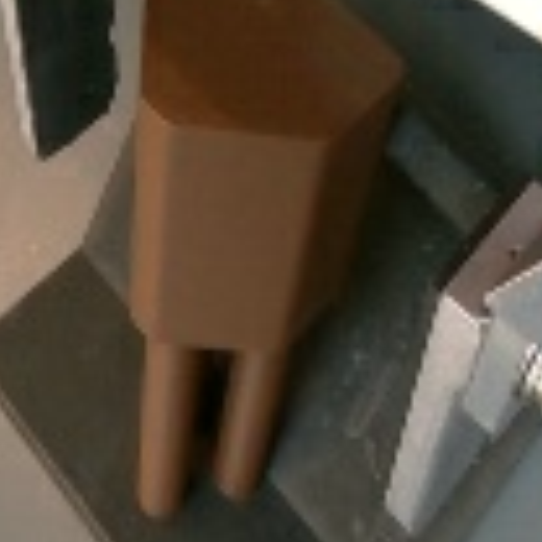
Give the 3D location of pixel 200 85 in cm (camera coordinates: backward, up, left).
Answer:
(-12.4, 2.0, 1.1)

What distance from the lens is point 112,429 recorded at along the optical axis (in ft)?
0.681

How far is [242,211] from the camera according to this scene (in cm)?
13.0

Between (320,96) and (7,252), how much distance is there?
15.7 cm

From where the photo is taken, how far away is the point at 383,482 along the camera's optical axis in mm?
195

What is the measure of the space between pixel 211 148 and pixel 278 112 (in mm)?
11

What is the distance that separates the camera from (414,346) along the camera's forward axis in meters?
0.194

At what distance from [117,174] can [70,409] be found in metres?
0.052

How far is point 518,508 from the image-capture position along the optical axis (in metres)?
0.190

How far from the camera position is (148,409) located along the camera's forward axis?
17.4 centimetres

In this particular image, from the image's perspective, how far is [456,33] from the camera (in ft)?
0.650

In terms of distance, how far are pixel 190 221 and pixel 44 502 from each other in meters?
0.145

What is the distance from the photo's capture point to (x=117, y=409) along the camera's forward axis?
0.691 feet

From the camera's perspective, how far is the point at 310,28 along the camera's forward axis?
0.440 ft

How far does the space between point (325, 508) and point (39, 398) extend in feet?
0.254

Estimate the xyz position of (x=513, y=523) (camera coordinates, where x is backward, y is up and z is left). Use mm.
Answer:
(-190, -44, -56)

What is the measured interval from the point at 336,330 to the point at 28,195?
0.353 ft

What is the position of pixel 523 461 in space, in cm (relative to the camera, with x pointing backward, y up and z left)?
(-18.9, -3.3, -5.7)
